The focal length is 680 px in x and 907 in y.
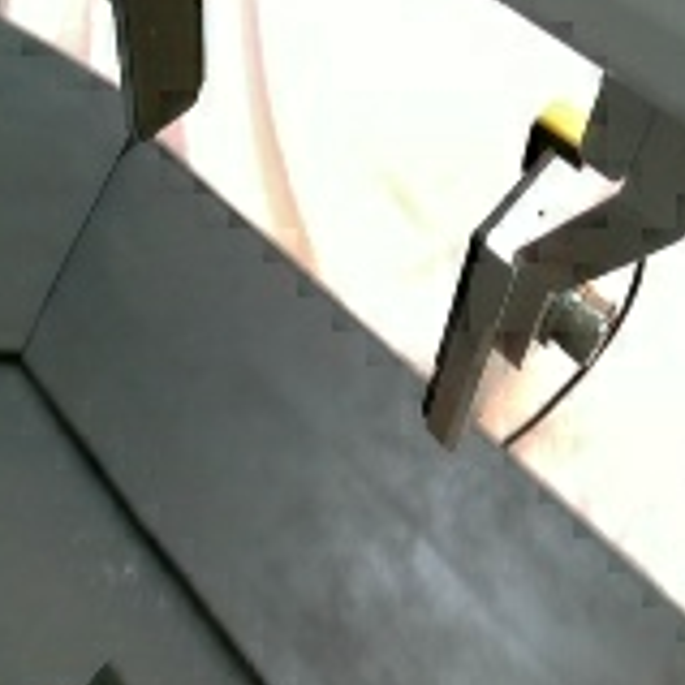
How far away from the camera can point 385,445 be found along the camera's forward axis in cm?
46.8

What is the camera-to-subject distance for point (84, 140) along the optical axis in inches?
22.47

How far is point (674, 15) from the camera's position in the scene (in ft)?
0.223

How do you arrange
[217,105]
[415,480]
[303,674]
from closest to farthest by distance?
[303,674], [415,480], [217,105]

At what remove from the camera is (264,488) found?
1.456ft

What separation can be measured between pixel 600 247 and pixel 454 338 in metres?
0.030

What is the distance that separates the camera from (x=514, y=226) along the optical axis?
114 millimetres

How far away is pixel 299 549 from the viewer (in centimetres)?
42.5

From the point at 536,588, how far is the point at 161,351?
0.284 metres

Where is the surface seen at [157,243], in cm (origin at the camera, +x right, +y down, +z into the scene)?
(-15.5, -6.2, 55.3)

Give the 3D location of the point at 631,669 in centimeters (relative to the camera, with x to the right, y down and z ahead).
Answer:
(16.4, 14.1, 40.5)

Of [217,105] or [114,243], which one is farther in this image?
[217,105]

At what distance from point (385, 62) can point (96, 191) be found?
11.06 inches

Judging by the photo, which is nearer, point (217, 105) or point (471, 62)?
point (471, 62)

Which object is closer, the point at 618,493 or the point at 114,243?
the point at 618,493

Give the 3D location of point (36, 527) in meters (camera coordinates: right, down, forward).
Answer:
(-0.178, 0.081, 0.371)

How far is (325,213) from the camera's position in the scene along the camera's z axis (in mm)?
648

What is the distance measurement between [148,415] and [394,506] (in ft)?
0.580

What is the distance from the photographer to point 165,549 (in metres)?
0.419

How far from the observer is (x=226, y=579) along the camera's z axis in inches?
16.16

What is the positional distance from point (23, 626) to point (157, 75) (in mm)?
257

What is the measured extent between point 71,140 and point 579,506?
1.518ft

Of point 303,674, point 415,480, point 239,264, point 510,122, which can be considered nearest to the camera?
point 303,674
